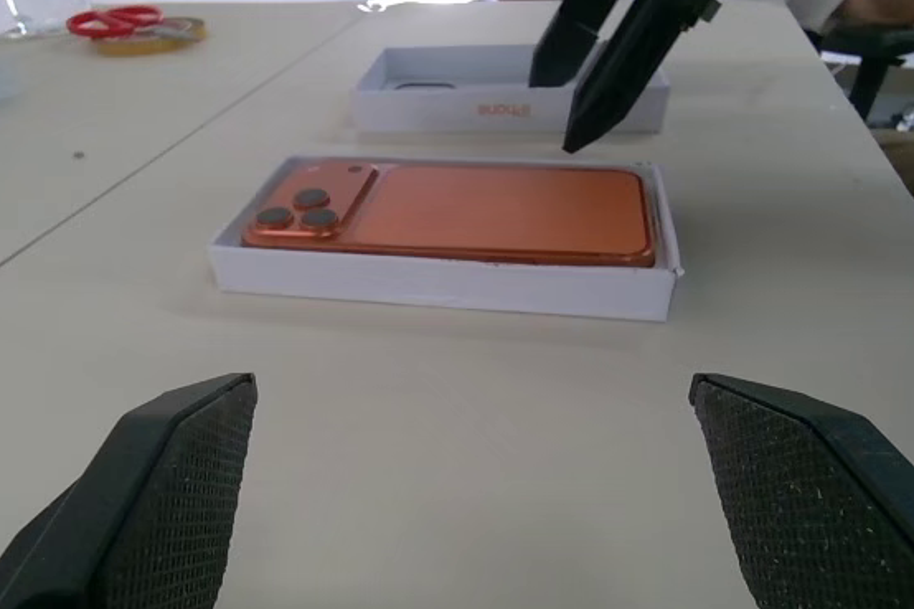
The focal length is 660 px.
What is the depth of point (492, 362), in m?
0.22
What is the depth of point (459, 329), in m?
0.23
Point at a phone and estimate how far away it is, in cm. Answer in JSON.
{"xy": [431, 210], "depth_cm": 26.1}
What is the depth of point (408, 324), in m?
0.24
